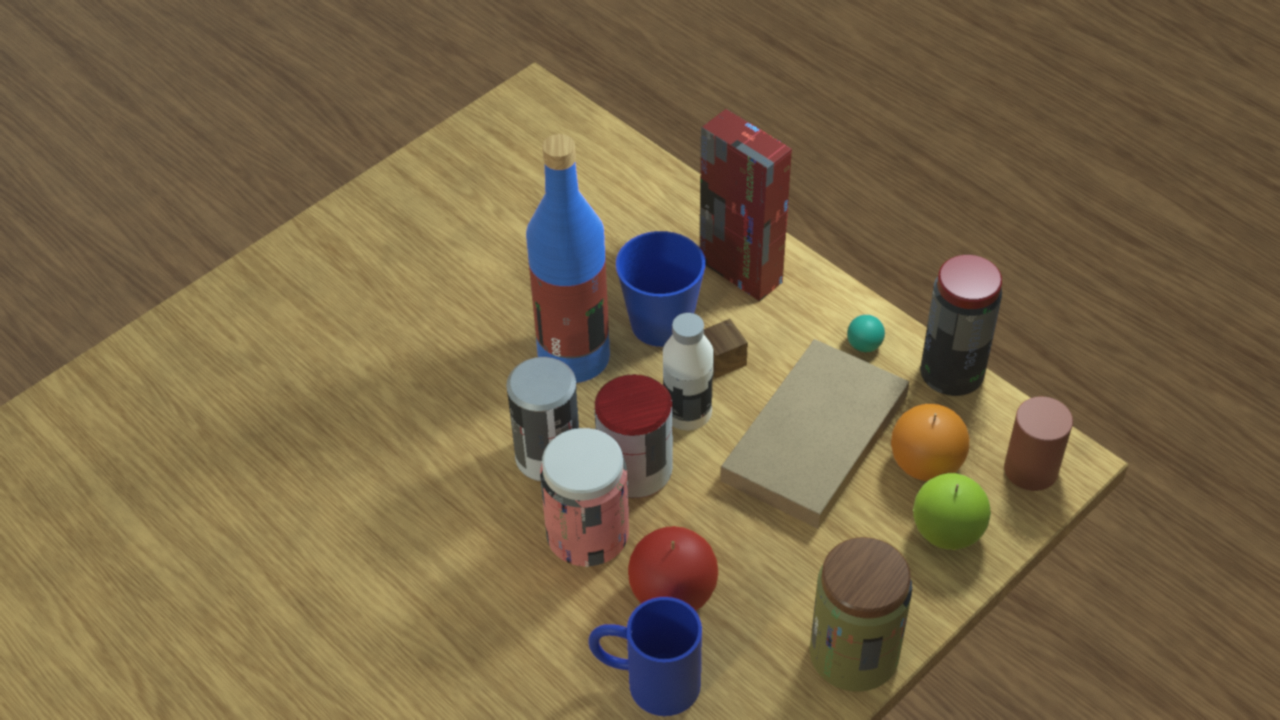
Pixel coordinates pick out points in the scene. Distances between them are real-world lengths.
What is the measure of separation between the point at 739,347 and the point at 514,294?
0.27 metres

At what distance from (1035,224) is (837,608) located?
1775 mm

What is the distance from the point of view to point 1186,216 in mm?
3113

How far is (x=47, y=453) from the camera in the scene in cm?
175.5

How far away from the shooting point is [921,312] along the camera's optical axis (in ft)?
9.77

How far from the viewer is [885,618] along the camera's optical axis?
58.03 inches

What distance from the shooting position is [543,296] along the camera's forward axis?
171.0cm

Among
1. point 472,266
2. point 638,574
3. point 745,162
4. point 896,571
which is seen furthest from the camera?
point 472,266

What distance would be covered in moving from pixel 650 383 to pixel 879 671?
34.6 cm

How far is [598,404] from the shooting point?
5.390 ft

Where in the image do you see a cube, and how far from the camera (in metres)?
(726,347), 1.780 metres

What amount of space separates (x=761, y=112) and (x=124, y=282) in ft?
3.99

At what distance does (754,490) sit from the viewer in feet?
5.56

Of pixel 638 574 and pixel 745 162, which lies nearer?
pixel 638 574

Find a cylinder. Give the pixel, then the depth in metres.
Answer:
(1038, 443), 1.646 metres

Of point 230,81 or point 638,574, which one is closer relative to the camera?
point 638,574

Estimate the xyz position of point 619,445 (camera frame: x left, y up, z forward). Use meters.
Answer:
(0.019, -0.081, 1.640)

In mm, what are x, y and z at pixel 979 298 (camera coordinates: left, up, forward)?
(-326, 59, 1666)

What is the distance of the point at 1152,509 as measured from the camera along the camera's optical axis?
270.9cm
